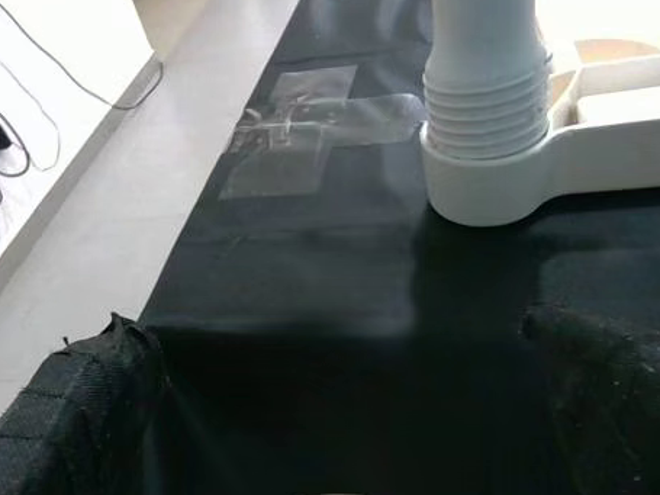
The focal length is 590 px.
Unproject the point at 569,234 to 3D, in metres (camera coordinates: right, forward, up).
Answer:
(0.091, 0.227, 0.005)

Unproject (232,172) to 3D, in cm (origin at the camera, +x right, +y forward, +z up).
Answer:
(-4.9, 29.8, 3.8)

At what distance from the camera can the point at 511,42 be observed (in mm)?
205

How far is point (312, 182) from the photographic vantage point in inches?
10.81

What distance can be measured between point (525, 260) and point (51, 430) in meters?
0.19

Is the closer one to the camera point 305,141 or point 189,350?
point 189,350

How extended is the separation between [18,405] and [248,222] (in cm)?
19.1

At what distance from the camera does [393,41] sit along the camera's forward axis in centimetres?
37.8

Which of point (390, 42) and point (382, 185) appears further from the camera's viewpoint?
point (390, 42)

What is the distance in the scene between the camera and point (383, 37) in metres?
0.39

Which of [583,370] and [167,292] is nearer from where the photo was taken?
[583,370]

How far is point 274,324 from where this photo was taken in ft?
0.70

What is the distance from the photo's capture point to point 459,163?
0.23 m

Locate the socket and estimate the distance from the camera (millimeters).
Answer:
(488, 153), 222 millimeters

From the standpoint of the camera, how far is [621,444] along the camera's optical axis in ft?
0.25

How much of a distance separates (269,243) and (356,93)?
0.13m

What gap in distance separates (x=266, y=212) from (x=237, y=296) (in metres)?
0.05

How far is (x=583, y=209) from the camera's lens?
236 mm
